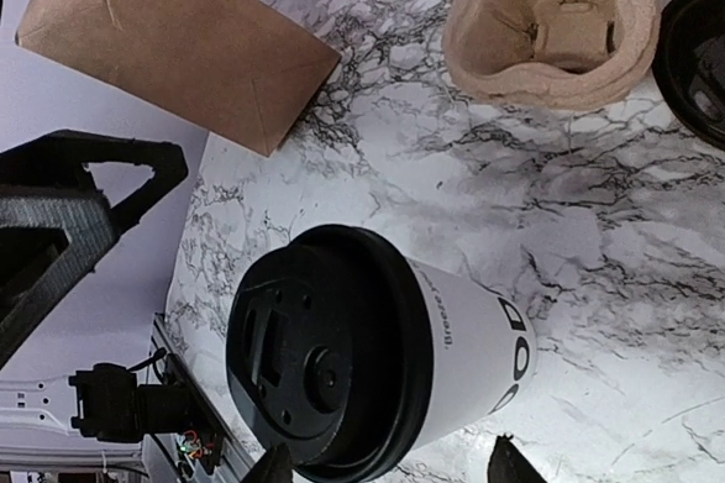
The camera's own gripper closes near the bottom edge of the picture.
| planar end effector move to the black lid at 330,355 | 16 mm to the left / 11 mm up |
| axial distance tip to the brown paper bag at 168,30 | 256 mm |
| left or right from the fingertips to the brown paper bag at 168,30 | left |
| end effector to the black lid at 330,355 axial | 29 mm |
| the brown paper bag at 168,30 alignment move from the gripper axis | 167 mm to the left / 122 mm up |
